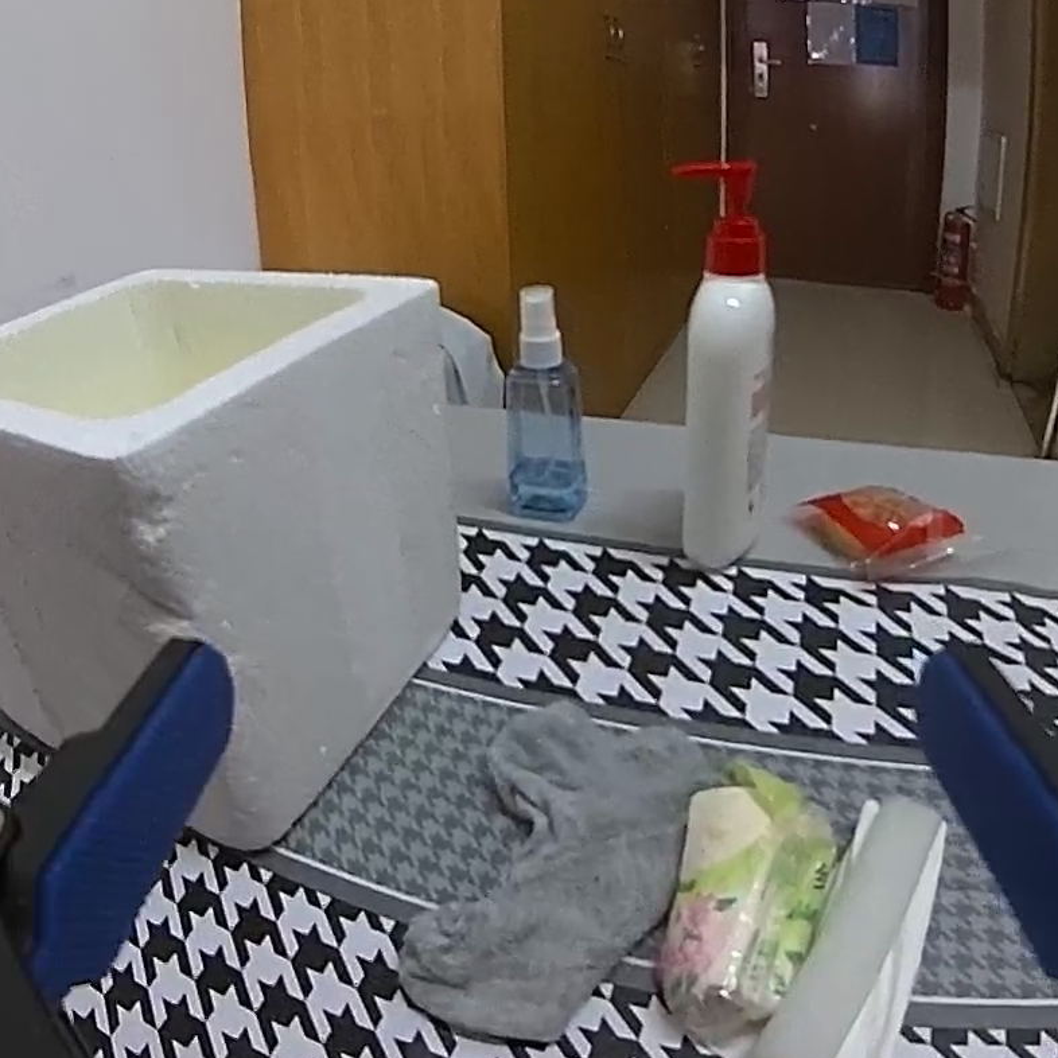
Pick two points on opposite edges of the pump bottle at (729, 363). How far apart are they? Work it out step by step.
Actual size: about 4.1 cm
Edges: (686, 365), (772, 362)
Apparent size = sqrt((772 - 686)^2 + (365 - 362)^2) = 86 px
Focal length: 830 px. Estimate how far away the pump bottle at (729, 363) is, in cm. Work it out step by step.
Distance = focal length * actual size / apparent size = 830 * 4.1 / 86 = 39.6 cm
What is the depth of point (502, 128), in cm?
141.3
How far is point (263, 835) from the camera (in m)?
0.244
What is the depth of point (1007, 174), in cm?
269.4
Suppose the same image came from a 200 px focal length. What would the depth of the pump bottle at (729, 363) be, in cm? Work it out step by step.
Distance = focal length * actual size / apparent size = 200 * 4.1 / 86 = 9.5 cm
